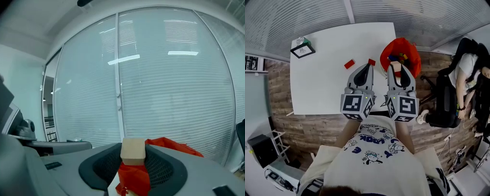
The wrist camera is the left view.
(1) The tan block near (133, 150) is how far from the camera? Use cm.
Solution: Approx. 8.8 cm.
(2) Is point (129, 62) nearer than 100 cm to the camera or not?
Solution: Yes.
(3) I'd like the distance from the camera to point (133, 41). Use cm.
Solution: Approx. 54.1 cm.
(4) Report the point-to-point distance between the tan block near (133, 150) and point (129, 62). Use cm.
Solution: Approx. 56.1 cm.
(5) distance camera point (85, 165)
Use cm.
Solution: Approx. 4.5 cm.
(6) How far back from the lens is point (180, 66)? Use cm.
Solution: Approx. 39.3 cm.
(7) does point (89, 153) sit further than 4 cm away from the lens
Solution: Yes.
